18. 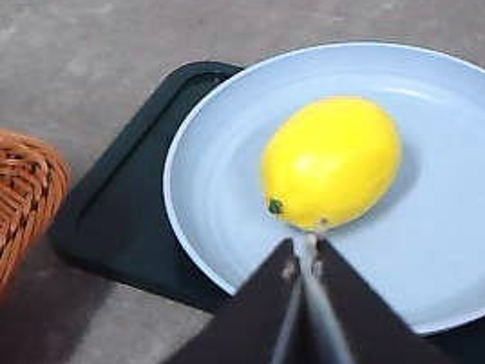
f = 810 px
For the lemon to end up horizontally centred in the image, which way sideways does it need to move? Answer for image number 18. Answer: left
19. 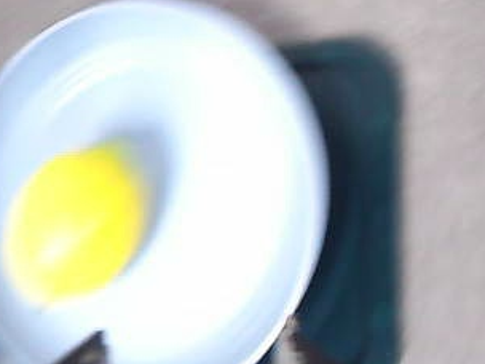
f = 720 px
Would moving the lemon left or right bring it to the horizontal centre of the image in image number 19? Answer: right
